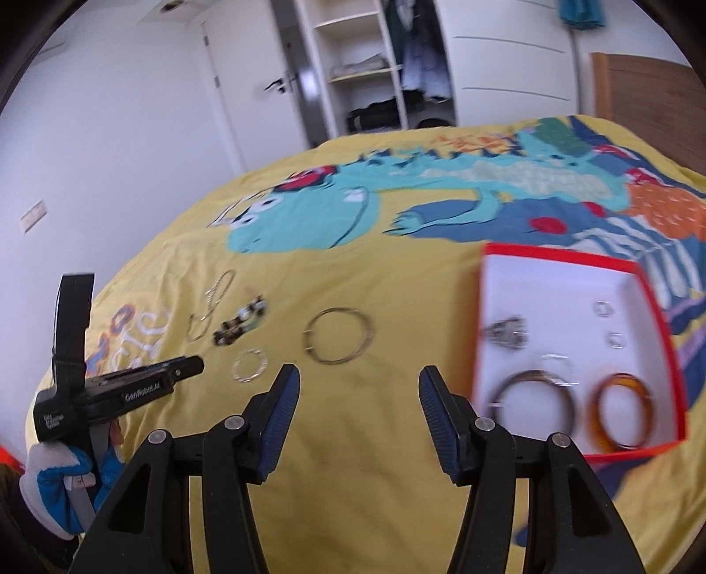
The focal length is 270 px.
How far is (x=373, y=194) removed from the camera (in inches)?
19.57

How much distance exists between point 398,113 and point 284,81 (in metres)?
0.782

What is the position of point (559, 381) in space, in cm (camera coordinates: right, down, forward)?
(16.4, 6.6, 17.3)

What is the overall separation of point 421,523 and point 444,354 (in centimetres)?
14.0

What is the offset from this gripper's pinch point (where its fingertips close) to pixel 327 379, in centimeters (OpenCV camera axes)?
(-3.0, 3.3, 10.7)

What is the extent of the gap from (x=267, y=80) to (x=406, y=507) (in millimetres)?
2086

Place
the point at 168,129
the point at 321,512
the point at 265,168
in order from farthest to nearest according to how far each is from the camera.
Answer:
1. the point at 168,129
2. the point at 265,168
3. the point at 321,512

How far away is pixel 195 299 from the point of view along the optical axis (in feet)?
1.235

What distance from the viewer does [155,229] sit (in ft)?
4.651

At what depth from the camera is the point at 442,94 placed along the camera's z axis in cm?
103.5

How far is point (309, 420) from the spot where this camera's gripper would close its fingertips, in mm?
109

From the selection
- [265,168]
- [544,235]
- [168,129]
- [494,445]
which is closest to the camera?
[494,445]

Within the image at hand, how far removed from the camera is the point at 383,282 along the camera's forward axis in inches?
12.22

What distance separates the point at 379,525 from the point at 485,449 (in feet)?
0.425

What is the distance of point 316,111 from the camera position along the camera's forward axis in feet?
5.003

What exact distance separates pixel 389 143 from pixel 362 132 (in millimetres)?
708

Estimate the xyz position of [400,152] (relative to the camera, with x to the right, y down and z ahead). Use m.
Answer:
(0.118, -0.423, 0.689)

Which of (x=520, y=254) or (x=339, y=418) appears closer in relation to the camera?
(x=339, y=418)

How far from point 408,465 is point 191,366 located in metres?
0.206

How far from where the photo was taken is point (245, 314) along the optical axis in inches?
12.46

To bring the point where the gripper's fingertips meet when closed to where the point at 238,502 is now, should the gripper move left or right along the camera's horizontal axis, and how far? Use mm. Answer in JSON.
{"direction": "left", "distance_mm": 28}

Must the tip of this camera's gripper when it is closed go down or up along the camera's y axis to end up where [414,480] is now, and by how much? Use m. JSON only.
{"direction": "down", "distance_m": 0.085}

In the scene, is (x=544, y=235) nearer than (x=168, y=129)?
Yes

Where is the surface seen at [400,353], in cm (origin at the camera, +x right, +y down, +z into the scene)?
(3.7, 4.6, 23.7)

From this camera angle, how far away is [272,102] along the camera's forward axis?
4.644 feet

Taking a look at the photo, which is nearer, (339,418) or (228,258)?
(339,418)

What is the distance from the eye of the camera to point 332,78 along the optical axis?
113.4 cm
